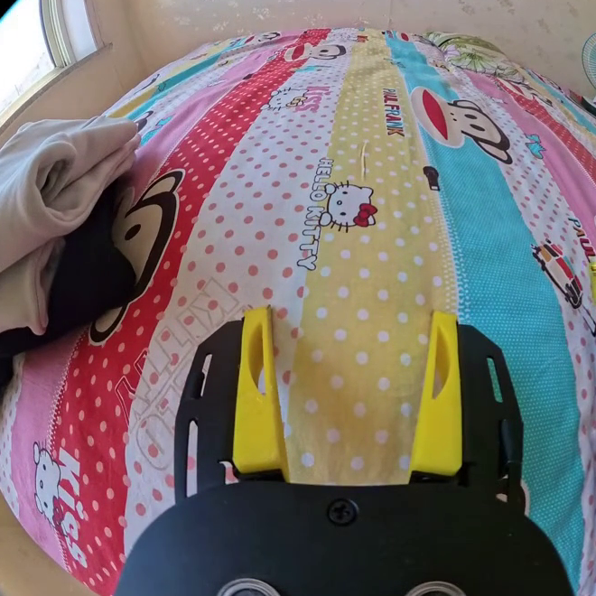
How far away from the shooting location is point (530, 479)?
0.084m

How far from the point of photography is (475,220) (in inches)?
7.06

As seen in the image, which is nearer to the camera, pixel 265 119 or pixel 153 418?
pixel 153 418

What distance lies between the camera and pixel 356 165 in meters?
0.221

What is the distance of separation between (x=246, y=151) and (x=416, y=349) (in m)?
0.256

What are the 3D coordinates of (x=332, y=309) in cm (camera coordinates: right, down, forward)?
(2.1, 0.7, 15.6)

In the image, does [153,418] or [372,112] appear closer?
[153,418]

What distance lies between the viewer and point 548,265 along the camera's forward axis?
151 mm

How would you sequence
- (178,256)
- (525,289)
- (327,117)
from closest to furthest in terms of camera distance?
(525,289) → (178,256) → (327,117)

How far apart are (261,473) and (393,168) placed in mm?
253

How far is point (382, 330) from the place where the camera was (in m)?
0.145

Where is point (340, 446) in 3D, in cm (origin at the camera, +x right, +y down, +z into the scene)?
(2.0, 7.8, 11.8)

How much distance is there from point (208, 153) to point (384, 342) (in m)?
0.273

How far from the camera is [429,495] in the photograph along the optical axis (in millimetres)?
41

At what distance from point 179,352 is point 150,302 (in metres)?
0.056

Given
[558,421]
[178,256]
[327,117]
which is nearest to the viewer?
[558,421]

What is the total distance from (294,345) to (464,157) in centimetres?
27.9

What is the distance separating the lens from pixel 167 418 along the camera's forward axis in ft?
0.451

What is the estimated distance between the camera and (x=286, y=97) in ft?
1.057

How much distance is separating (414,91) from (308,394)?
46.0 centimetres

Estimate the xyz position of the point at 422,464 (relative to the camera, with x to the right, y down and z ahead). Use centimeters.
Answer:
(3.2, 4.6, 5.4)

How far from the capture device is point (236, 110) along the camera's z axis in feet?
1.034

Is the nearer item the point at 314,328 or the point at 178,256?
the point at 314,328
